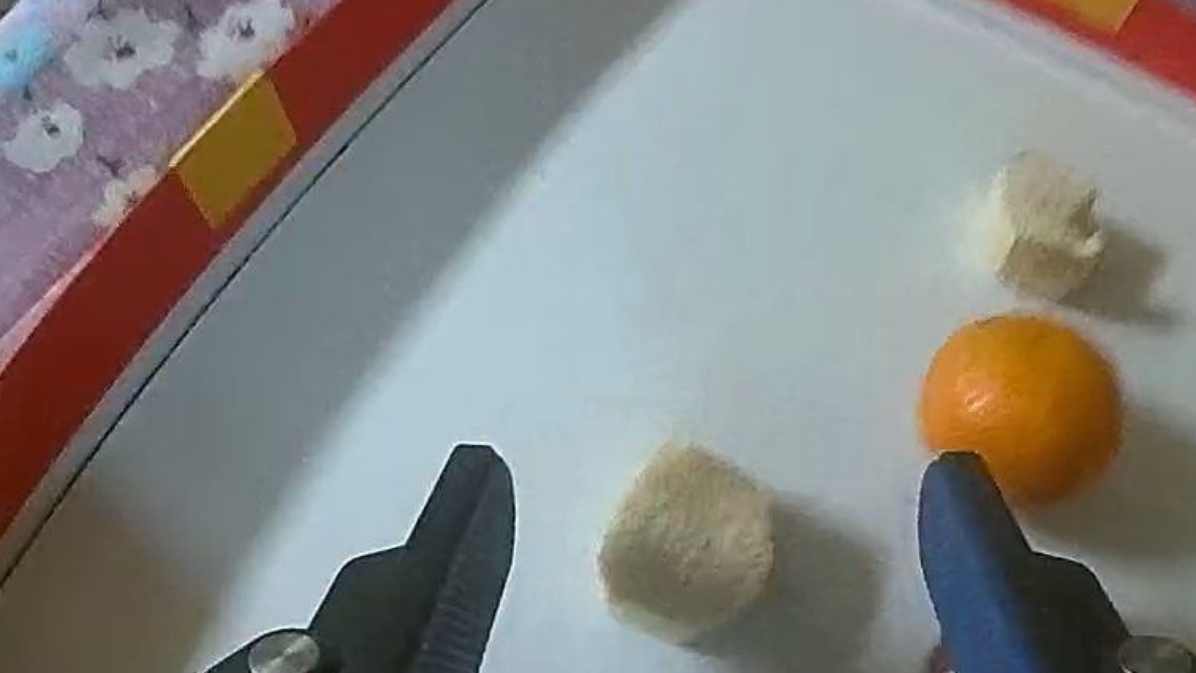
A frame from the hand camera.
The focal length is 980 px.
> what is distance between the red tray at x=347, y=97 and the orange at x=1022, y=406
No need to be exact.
136 mm
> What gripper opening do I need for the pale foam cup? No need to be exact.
24 mm
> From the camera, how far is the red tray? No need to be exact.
180 mm
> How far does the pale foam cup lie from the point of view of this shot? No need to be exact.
134 mm
